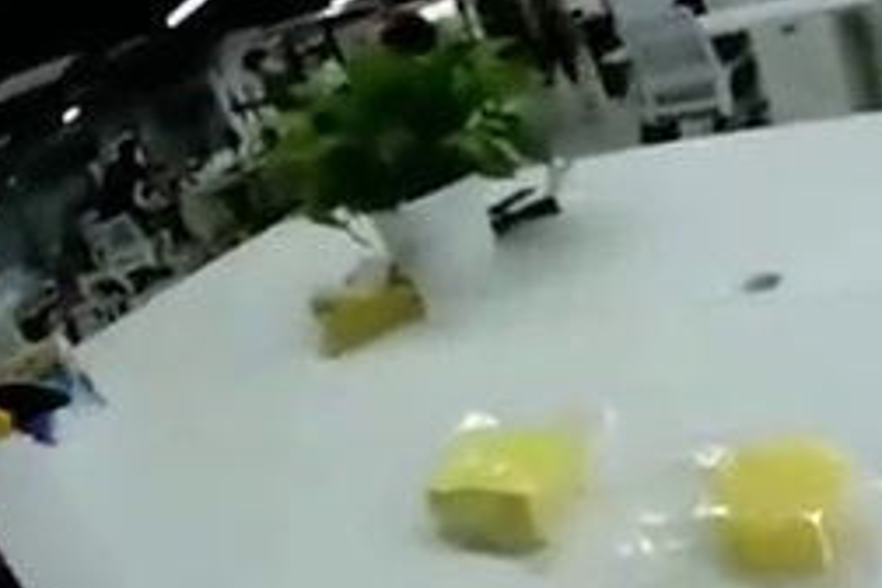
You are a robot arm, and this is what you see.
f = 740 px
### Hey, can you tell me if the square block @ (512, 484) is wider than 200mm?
Nope

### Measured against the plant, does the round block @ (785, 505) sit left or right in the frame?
Right

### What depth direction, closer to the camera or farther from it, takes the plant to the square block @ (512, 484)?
Closer

